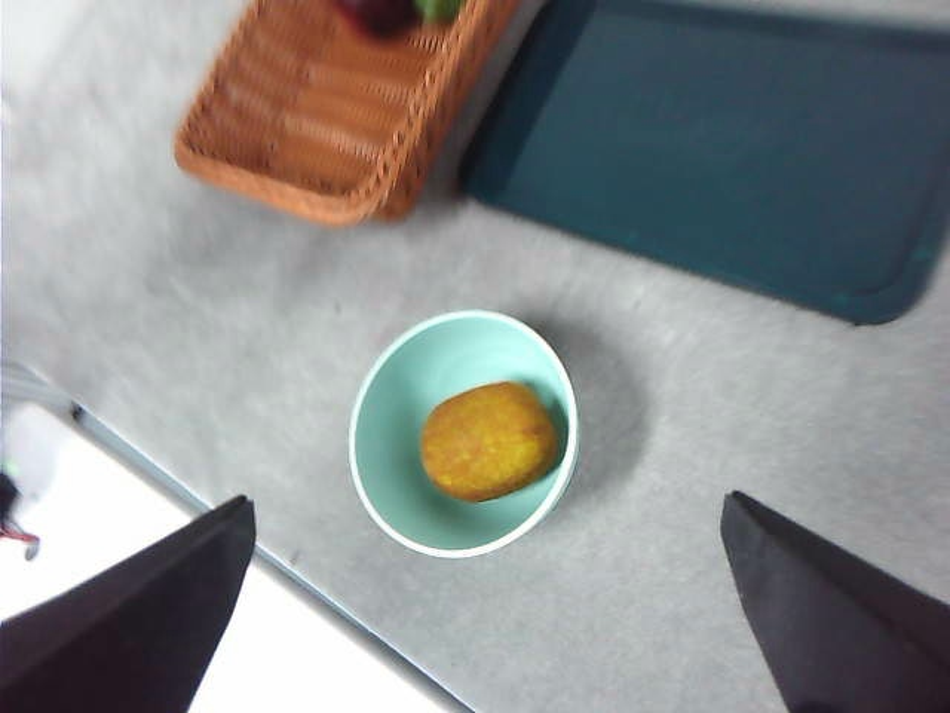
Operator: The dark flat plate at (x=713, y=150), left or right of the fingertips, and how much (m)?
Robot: Looks like 0.12 meters right.
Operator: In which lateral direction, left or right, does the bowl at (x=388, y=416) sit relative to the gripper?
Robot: Left.
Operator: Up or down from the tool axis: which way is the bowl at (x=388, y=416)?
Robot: Move the gripper down.
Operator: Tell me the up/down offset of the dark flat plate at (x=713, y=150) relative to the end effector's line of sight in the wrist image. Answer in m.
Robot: 0.04 meters up in the tool frame.
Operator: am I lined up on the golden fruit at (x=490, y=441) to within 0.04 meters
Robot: no
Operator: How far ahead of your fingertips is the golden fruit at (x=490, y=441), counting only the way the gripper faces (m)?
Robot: Approximately 0.18 meters.
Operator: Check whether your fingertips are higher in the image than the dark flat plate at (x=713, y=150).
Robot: No.
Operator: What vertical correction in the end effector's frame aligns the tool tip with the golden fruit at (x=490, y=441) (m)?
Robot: You'd move 0.08 meters down.
